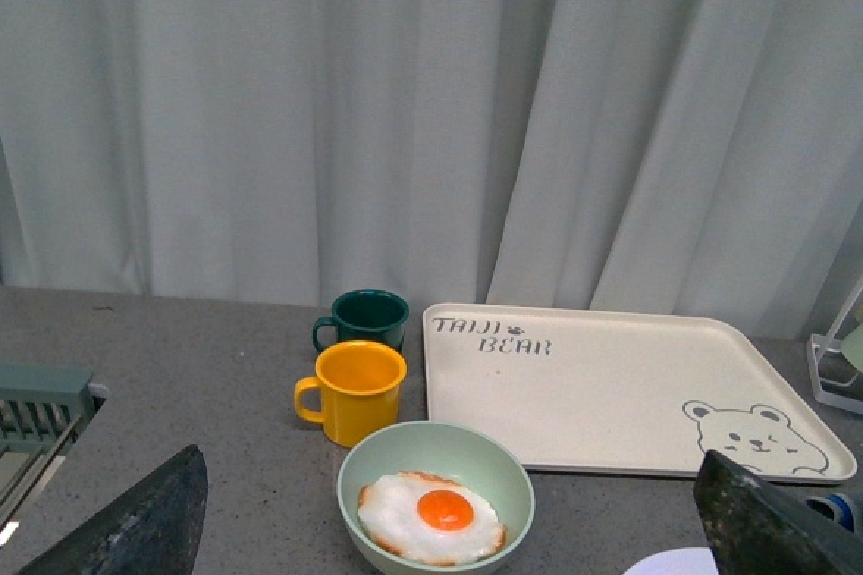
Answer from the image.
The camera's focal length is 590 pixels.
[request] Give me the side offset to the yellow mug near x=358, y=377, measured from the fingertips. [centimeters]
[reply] The side-to-side move that centers the gripper on the yellow mug near x=358, y=377 is 4.0 centimeters left.
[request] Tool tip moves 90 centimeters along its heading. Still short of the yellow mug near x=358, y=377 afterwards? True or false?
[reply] False
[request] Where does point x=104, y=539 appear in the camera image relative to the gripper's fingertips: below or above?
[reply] In the camera image, point x=104, y=539 is below the gripper's fingertips.
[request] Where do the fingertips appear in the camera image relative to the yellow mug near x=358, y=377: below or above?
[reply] In the camera image, the fingertips are below the yellow mug near x=358, y=377.
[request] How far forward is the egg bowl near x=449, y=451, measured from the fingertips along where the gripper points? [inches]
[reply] The gripper's remaining advance to be level with the egg bowl near x=449, y=451 is 11.2 inches.
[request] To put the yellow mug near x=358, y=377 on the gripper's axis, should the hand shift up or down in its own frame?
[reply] In the gripper's own frame, the vertical direction toward the yellow mug near x=358, y=377 is down.
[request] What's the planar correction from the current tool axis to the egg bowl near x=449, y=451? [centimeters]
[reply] In the gripper frame, pointing the fingers straight at the egg bowl near x=449, y=451 calls for a shift of 3.5 centimeters right and 22.4 centimeters down.
